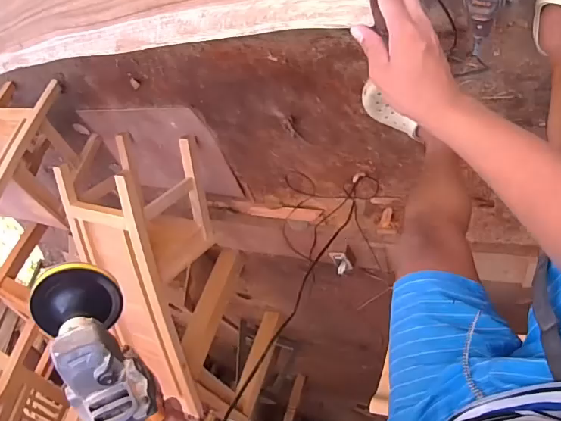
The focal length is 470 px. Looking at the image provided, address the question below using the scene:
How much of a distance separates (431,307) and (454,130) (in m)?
0.277

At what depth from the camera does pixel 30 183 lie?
1652mm

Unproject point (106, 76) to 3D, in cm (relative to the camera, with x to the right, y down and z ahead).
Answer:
(-65.9, -47.0, 159.6)

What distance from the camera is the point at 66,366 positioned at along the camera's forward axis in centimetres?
30.8

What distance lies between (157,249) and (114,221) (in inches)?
8.29

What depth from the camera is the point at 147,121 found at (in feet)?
5.882

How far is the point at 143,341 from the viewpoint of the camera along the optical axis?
6.002 feet

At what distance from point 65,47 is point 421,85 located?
51.0cm

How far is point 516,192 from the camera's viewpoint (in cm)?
32.0

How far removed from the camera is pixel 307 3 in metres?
0.407

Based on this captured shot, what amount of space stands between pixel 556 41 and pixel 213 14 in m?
0.594

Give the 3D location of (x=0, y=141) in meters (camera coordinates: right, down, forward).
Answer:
(-1.148, -0.240, 1.627)

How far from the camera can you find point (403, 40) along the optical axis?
36.0cm

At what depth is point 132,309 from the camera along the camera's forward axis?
1.801m

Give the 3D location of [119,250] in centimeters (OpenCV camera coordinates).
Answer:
(-59.6, 15.5, 165.1)

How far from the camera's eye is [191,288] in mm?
2334
